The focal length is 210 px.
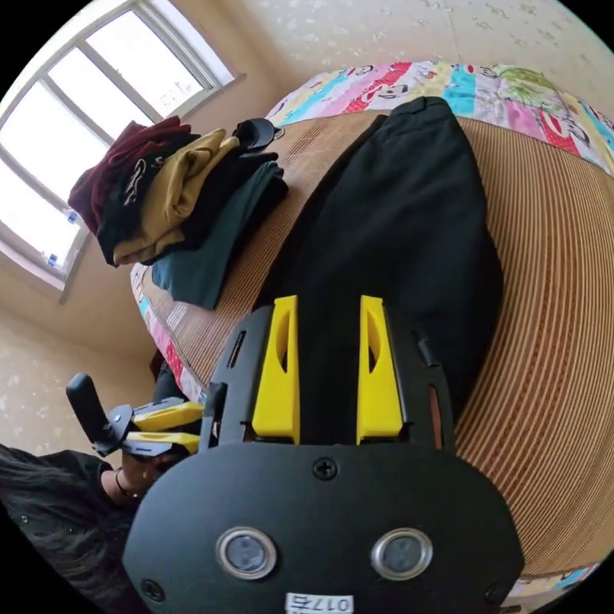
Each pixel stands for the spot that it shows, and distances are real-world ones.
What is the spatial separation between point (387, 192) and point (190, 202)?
0.34 meters

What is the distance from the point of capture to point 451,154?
9.84 inches

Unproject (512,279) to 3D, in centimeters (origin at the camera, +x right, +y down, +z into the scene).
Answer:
(26.4, -3.5, 19.5)

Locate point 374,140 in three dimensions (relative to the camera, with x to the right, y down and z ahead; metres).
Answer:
(0.136, -0.351, 0.355)

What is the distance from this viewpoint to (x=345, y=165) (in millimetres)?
383

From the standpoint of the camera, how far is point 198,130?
41.04 inches

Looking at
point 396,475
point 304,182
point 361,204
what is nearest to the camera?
point 396,475

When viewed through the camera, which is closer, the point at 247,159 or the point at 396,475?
the point at 396,475

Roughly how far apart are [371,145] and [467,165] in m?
0.20

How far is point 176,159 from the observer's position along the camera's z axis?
32.2cm

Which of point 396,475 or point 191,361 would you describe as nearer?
point 396,475

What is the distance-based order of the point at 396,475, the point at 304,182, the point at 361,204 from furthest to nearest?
the point at 304,182
the point at 361,204
the point at 396,475

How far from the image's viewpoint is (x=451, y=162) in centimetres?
24.9

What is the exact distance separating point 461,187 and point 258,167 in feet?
1.39

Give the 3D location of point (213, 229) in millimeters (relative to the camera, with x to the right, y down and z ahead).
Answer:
(-196, -160, 408)

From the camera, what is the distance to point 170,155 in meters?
0.35

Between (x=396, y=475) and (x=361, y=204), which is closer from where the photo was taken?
(x=396, y=475)

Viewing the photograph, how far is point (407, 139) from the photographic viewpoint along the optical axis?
1.020 ft

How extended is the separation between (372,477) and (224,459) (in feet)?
0.13

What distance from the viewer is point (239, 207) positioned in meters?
0.42

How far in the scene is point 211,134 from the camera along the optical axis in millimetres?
357

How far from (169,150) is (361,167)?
0.42m

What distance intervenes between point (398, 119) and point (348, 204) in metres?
0.29
